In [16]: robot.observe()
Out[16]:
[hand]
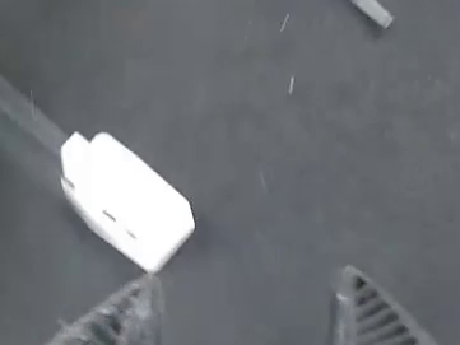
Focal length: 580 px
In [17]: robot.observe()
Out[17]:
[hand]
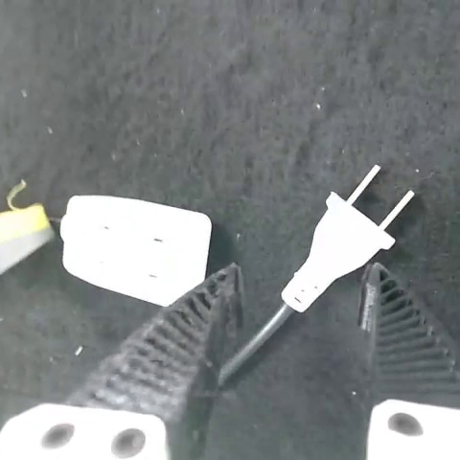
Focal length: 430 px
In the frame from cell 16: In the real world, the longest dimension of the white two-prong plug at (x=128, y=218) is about 63 millimetres.
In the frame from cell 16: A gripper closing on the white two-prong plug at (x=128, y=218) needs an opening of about 35 millimetres.
